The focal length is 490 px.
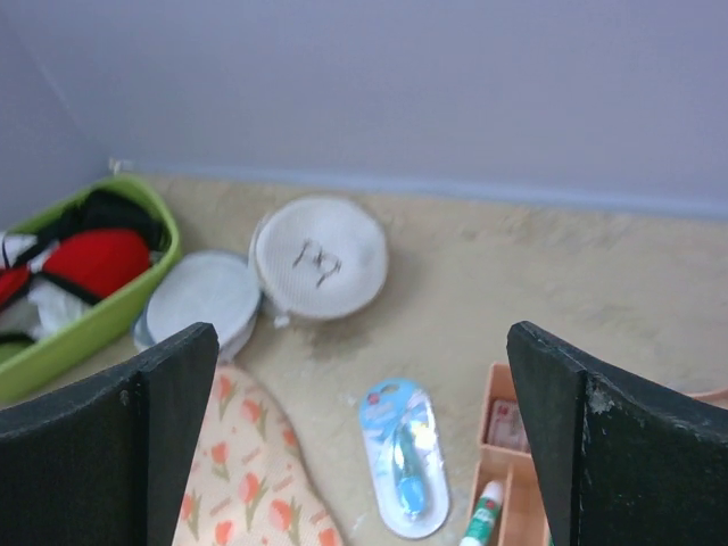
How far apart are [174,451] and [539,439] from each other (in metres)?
0.091

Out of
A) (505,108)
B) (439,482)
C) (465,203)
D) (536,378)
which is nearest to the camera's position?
(536,378)

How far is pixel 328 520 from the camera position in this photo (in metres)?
0.471

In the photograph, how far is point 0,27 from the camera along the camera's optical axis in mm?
772

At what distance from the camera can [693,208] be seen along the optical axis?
2.144ft

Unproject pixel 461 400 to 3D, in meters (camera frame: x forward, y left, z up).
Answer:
(0.539, -0.107, -0.141)

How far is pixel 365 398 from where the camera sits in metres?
0.561

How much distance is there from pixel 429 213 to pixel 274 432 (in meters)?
0.387

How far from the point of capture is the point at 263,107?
0.765 m

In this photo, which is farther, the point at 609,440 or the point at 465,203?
the point at 465,203

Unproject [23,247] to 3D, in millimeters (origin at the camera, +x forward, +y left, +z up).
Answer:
(673, 471, 35)

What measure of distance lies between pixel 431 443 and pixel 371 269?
21.1 cm

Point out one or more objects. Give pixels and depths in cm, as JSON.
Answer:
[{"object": "bra", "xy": [102, 259], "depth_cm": 65.5}]

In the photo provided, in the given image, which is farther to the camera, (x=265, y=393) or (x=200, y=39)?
(x=200, y=39)

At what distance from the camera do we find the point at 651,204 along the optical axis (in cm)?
66.9

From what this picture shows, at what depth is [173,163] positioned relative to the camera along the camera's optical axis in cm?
93.4

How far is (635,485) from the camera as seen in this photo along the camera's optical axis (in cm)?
8.0

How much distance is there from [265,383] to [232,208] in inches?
13.67
